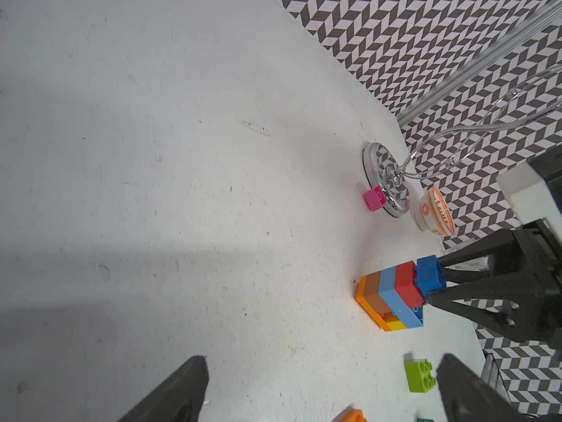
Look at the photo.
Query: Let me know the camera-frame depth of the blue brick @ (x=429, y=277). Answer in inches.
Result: 8.3 inches
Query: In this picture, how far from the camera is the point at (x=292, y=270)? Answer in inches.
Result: 8.7 inches
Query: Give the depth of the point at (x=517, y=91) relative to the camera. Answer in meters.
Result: 0.571 meters
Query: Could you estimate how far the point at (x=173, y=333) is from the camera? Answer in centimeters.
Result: 14.2 centimeters
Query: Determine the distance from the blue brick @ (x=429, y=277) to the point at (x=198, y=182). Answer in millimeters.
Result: 221 millimeters
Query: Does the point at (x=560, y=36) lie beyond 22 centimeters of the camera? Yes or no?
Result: Yes
